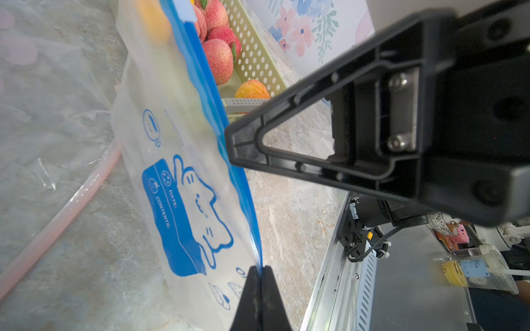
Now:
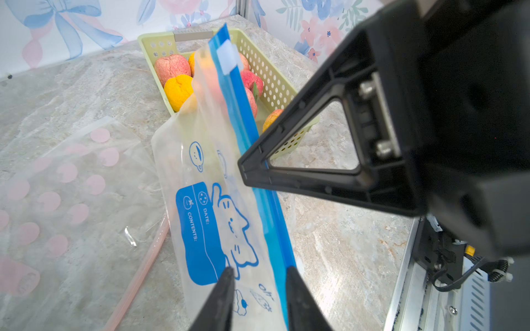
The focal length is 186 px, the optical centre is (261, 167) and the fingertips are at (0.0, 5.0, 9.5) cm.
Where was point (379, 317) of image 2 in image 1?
[311, 281]
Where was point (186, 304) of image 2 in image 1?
[125, 265]
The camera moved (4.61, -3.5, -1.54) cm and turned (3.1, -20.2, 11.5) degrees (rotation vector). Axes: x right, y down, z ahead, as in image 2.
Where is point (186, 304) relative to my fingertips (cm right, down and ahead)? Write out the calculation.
In image 1: (125, 265)
Lens distortion: small
Corrected for the turn = (125, 265) rotated by (-3.1, 20.2, -11.5) degrees = (224, 279)
Disparity in x = 224 - 186 = 38 px
Pixels from centre = 224 - 261 = -37 px
Depth = (focal length × move right - pixels from centre × move ahead) / disparity = (186 × 4.61 - (-37) × (-1.54)) / 38 = (857.46 - 56.98) / 38 = 800.48 / 38 = 21.1 cm
Right of the camera ≈ -8.5 cm
Down from the camera ≈ 14.5 cm
From the fingertips = (right, down, depth) - fingertips = (-8.5, 14.5, 21.1) - (0.0, 5.0, 9.5) = (-8.5, 9.5, 11.6) cm
Is that point where the fingertips would close? no
